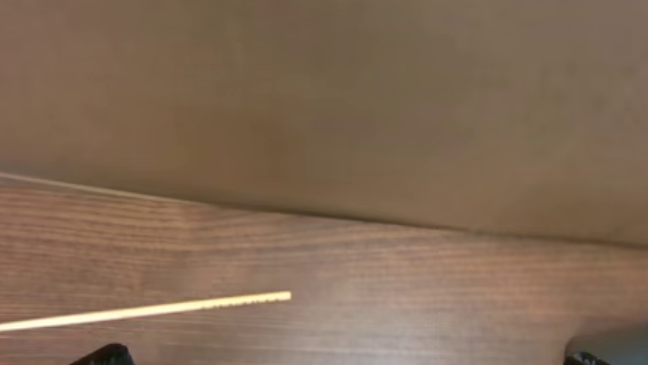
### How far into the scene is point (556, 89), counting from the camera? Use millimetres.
Around 273 millimetres

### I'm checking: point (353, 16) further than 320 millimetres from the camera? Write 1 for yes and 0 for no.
0

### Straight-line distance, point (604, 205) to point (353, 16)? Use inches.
Around 11.4 inches

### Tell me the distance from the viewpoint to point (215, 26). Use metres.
Around 0.256 metres

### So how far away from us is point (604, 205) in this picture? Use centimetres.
Around 38.4 centimetres

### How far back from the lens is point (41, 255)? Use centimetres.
Around 38.4 centimetres

